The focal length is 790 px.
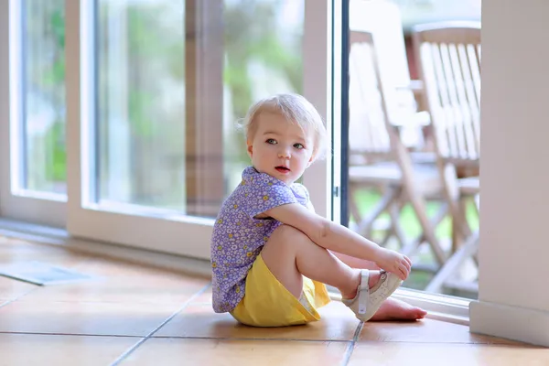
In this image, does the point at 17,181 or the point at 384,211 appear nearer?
the point at 17,181

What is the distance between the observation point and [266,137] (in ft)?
4.71

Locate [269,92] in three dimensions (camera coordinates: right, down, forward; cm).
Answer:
(-1, -24, 210)

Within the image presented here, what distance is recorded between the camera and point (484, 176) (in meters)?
1.34

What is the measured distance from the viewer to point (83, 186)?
238cm

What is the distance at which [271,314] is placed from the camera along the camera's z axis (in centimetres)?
142

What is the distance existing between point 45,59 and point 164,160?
0.78 meters

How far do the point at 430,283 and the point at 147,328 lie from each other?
186 cm

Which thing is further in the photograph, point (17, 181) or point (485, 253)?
point (17, 181)

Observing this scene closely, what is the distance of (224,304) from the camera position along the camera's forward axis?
1.46 meters

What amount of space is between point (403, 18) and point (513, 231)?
2929 mm

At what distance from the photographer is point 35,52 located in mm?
2836

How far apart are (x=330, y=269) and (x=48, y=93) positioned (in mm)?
1724

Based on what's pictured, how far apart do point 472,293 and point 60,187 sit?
1.56 m

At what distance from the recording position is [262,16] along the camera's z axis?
2.10 m

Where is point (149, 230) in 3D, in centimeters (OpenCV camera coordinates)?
(-34, 13, 218)

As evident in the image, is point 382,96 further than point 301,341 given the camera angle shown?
Yes

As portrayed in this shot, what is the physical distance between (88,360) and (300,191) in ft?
1.64

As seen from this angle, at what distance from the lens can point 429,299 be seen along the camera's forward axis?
1.57 metres

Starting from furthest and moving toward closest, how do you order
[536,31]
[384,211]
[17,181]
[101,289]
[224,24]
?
[384,211] → [17,181] → [224,24] → [101,289] → [536,31]

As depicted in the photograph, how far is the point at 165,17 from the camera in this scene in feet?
7.48

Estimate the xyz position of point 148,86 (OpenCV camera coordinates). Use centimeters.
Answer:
(-37, -29, 235)

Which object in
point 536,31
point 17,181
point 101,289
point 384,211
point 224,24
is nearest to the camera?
point 536,31
